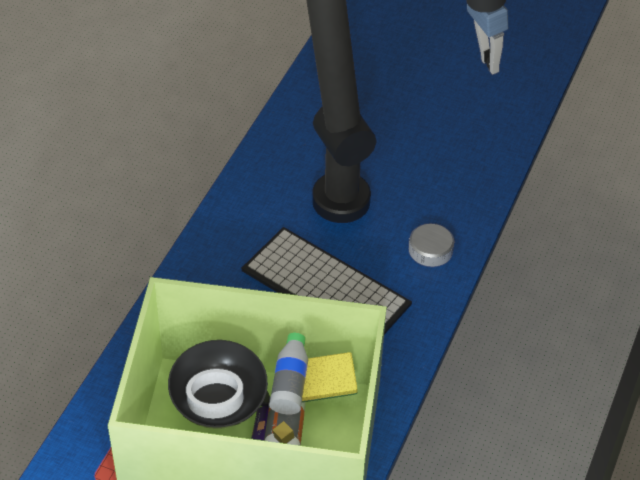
Input: Could a parallel gripper set to 0.2 m close around the sponge at column 329, row 377? Reply YES or NO.
Output: YES.
Input: Find the true width of the bowl. Answer in meters.
Output: 0.16
Input: Please work out how wide the can at column 431, row 245 is. Answer in meters.
Output: 0.08
